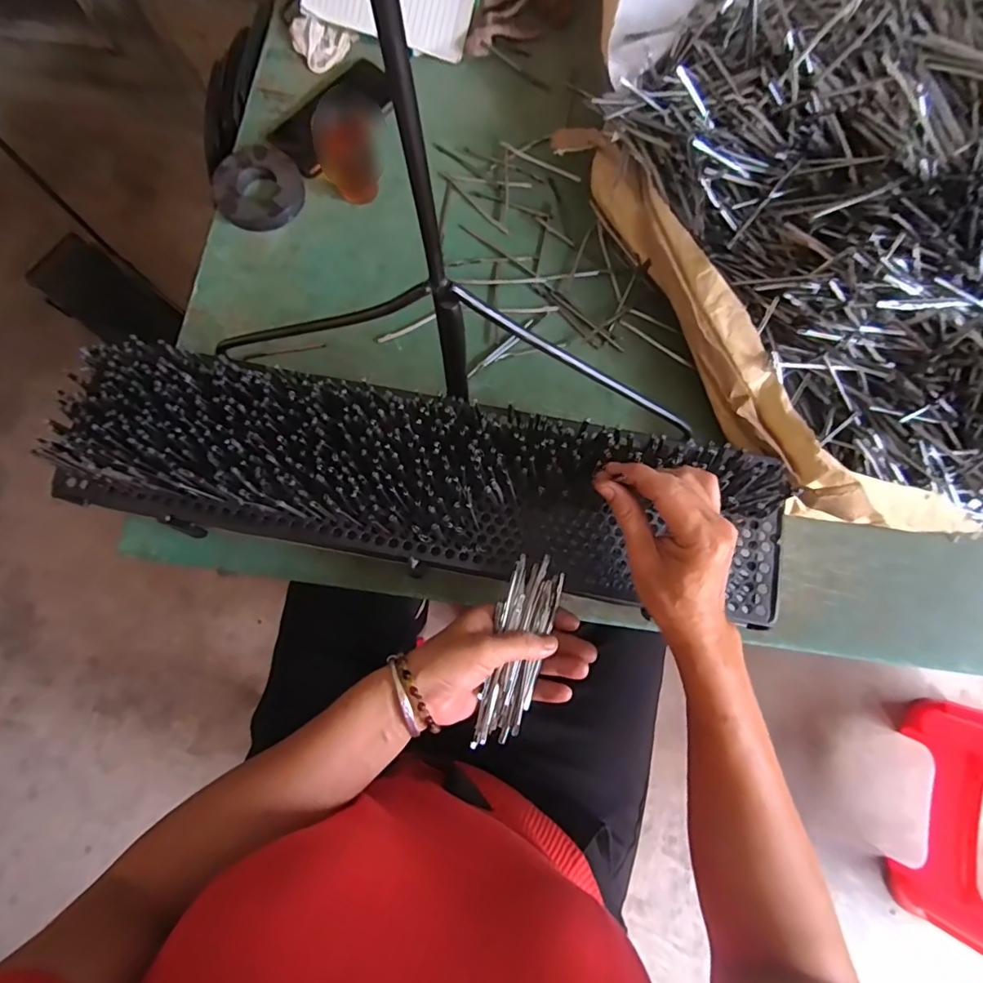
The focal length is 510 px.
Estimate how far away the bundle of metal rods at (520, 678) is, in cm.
38.8
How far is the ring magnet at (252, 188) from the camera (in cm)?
56.5
